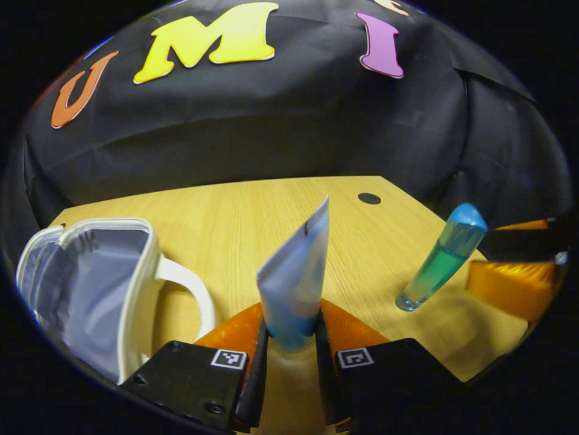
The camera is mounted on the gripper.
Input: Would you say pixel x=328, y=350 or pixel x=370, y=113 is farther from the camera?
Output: Pixel x=370, y=113.
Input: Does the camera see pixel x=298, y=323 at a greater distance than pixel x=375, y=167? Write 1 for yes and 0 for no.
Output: 0
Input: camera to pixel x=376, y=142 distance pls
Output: About 17.6 inches.
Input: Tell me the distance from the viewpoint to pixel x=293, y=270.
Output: About 3.2 inches.
